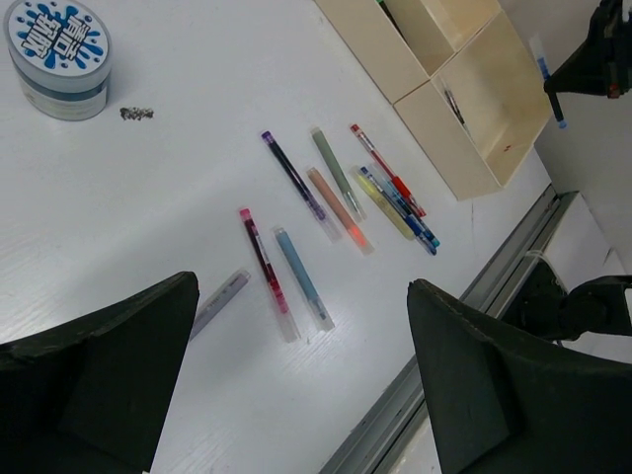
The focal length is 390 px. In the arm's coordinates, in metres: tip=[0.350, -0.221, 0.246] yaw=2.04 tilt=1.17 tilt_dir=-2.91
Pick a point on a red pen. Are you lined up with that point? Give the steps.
Red pen: at (396, 180)
Spot straight below the gripper: (183, 309)
Gap right in the picture ≈ 0.243 m
Gap up in the picture ≈ 0.167 m
Picture right, in the arm's axes = (cos(yaw), sin(yaw)) = (cos(2.04), sin(2.04)) = (-0.452, 0.892)
Picture up, in the arm's axes = (-sin(yaw), cos(yaw)) = (-0.892, -0.452)
Move = gap right × picture right + gap up × picture up = 0.243 × (-0.452, 0.892) + 0.167 × (-0.892, -0.452) = (-0.259, 0.141) m
New position = tip + move = (0.350, -0.221) + (-0.259, 0.141) = (0.091, -0.080) m
Distance to move = √((-0.259)² + 0.141²) = 0.295 m
Lined up (within 0.02 m)? 0.295 ≥ 0.02, so no
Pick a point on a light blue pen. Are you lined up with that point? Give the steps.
Light blue pen: at (314, 301)
Spot straight below the gripper: (183, 309)
Gap right in the picture ≈ 0.132 m
Gap up in the picture ≈ 0.013 m
Picture right, in the arm's axes = (cos(yaw), sin(yaw)) = (cos(2.04), sin(2.04)) = (-0.452, 0.892)
Picture up, in the arm's axes = (-sin(yaw), cos(yaw)) = (-0.892, -0.452)
Move = gap right × picture right + gap up × picture up = 0.132 × (-0.452, 0.892) + 0.013 × (-0.892, -0.452) = (-0.071, 0.112) m
New position = tip + move = (0.350, -0.221) + (-0.071, 0.112) = (0.279, -0.109) m
Distance to move = √((-0.071)² + 0.112²) = 0.133 m
Lined up (within 0.02 m)? 0.133 ≥ 0.02, so no
